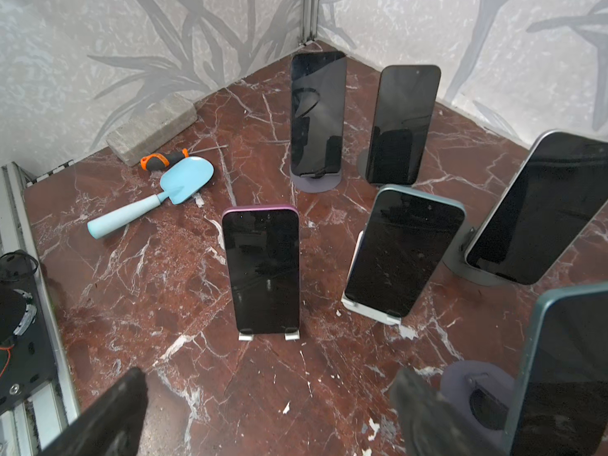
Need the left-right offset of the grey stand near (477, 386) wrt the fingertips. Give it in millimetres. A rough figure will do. right 215 millimeters
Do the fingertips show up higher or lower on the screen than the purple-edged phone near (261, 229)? lower
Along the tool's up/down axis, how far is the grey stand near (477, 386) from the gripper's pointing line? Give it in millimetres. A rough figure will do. down 179 millimeters
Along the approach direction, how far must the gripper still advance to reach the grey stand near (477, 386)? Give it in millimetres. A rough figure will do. roughly 117 millimeters
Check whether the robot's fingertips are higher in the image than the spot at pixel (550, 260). no
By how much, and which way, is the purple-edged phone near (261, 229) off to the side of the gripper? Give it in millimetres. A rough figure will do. left 2 millimeters
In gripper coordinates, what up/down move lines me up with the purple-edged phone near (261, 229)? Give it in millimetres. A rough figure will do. down 34 millimeters
